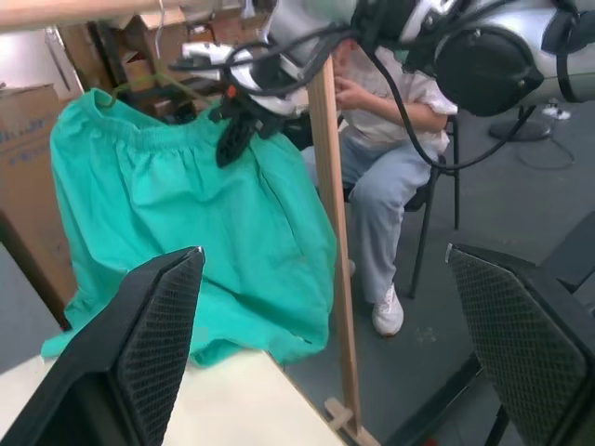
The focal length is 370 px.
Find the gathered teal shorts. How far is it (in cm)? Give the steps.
Location: (177, 232)
Edges: (62, 223), (334, 237)
Size in the image = √((334 - 62)² + (237 - 223)²) = 272 px
True size ≈ 30.3 cm
Depth = focal length × true size / size in the image = 370 × 30.3 / 272 = 41.2 cm
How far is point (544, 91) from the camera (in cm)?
27.0
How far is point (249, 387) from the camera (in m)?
0.30
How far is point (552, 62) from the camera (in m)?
0.26
